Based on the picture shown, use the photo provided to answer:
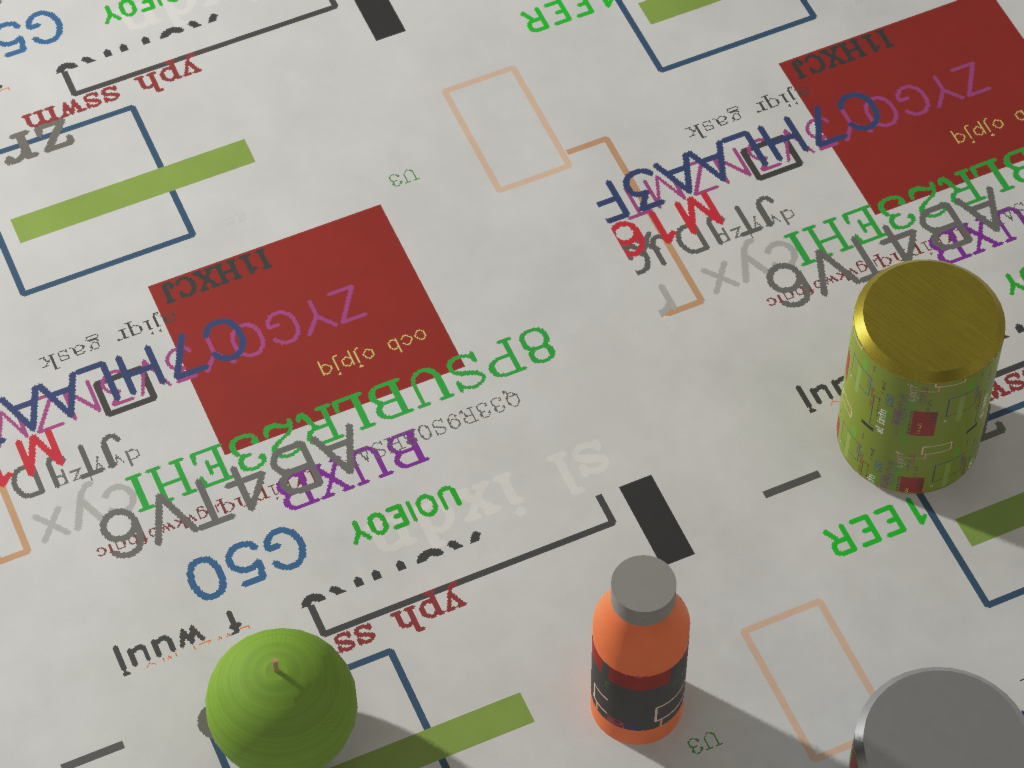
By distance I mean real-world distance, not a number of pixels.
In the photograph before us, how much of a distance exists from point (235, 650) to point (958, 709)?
345mm

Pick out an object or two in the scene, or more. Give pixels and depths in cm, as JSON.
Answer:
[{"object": "can", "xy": [919, 375], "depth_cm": 140.6}]

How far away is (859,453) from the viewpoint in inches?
58.39

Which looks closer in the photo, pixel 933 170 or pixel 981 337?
pixel 981 337

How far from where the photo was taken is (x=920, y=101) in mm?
1638

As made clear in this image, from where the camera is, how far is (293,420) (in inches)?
59.98

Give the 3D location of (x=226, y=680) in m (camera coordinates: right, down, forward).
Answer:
(-0.134, 0.140, 1.371)

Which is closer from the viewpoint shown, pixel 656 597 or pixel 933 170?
pixel 656 597

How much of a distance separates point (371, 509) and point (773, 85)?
1.164 feet

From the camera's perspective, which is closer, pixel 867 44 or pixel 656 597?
pixel 656 597

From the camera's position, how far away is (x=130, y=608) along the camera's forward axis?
57.55 inches

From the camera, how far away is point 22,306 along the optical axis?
1.57 m

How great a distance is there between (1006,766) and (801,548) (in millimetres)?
168

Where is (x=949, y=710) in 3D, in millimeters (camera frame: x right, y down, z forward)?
(208, 155, 1387)

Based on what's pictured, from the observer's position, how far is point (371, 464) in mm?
1508

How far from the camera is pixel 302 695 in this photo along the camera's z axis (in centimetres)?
136.2

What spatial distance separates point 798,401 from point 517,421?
148 millimetres

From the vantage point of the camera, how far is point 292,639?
4.529ft
